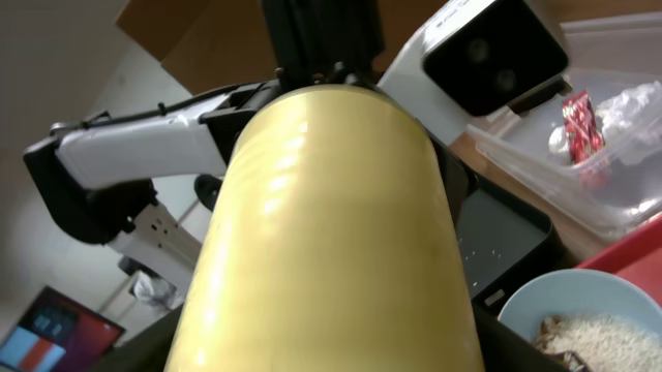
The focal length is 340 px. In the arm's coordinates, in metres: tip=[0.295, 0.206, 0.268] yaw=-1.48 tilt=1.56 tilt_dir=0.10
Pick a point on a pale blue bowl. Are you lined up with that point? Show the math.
Pale blue bowl: at (575, 290)
Going straight down, the gripper lands at: (327, 308)
Error right in the picture ≈ 0.060 m
Error up in the picture ≈ 0.150 m
Picture right, in the arm's axes = (cos(yaw), sin(yaw)) = (cos(-1.48), sin(-1.48)) = (0.091, -0.996)
Picture up, in the arm's axes = (-sin(yaw), cos(yaw)) = (0.996, 0.091)
Move = error right × picture right + error up × picture up = 0.060 × (0.091, -0.996) + 0.150 × (0.996, 0.091) = (0.155, -0.046) m
New position = tip + move = (0.295, 0.206) + (0.155, -0.046) = (0.450, 0.160) m
Length of the move = √(0.155² + (-0.046)²) = 0.162 m
Lined up (within 0.02 m)? 0.162 ≥ 0.02, so no
